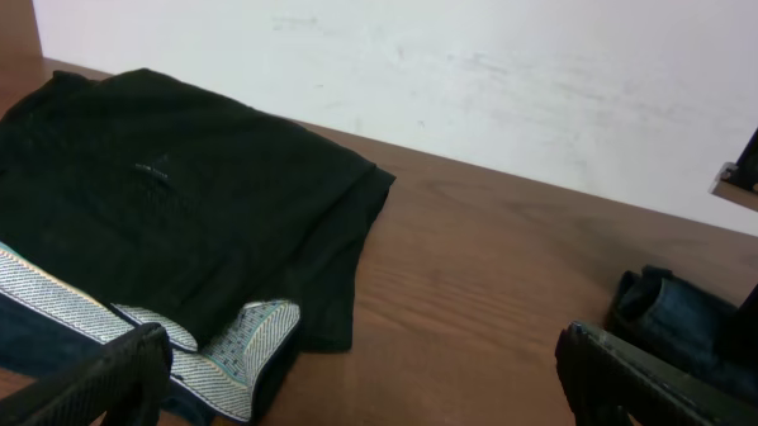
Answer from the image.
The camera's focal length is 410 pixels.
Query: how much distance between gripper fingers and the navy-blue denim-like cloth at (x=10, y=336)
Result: 10 inches.
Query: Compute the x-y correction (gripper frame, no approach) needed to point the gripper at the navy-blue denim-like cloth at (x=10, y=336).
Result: Left by 8 inches; down by 4 inches.
